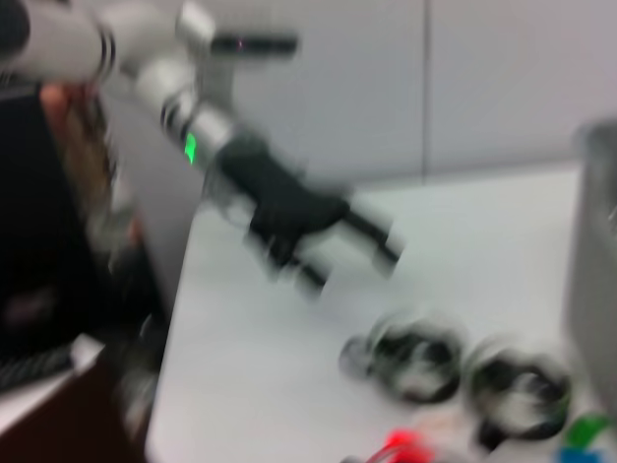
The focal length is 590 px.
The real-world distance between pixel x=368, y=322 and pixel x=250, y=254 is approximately 6.5 inches.
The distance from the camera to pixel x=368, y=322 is 20.4 inches.
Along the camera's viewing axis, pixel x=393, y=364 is 17.5 inches out.
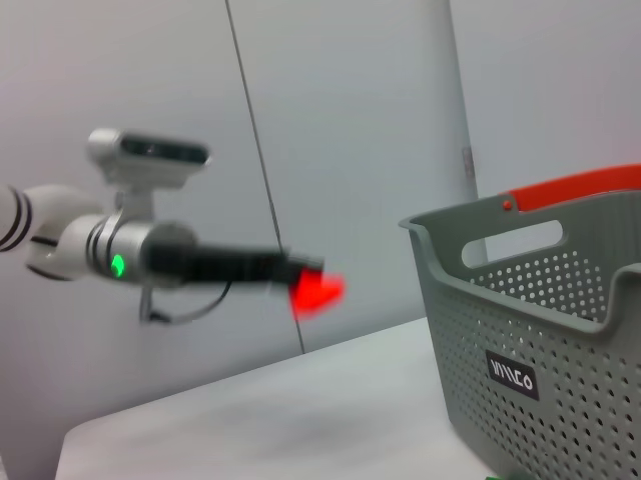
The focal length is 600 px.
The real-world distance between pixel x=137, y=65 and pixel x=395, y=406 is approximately 20.1 inches.
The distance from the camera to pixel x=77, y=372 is 30.7 inches.
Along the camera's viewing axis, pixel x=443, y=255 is 22.4 inches out.
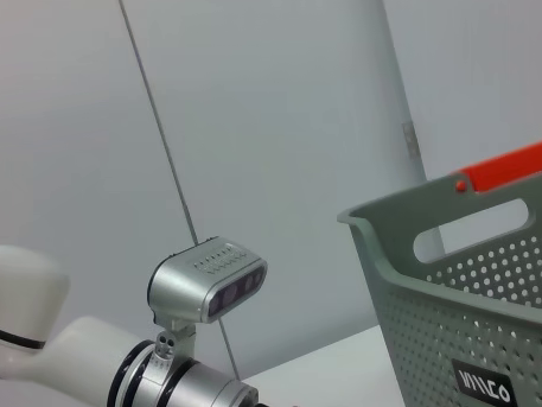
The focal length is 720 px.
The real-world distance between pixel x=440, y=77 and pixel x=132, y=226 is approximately 15.1 inches.
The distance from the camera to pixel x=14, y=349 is 19.1 inches.
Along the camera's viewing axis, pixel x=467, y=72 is 30.1 inches out.
